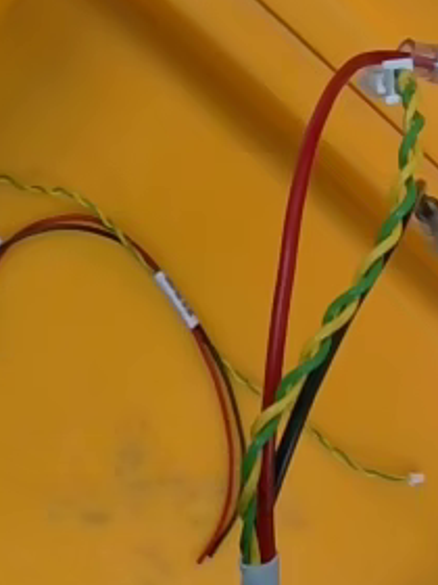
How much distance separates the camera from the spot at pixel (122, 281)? Roughly 11.8 inches.
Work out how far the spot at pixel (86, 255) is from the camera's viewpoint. Roughly 11.7 inches.
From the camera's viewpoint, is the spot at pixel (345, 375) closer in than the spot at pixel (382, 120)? No.
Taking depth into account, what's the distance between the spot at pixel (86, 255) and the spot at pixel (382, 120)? Roughly 4.8 inches.
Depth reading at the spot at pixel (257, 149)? Roughly 11.3 inches.
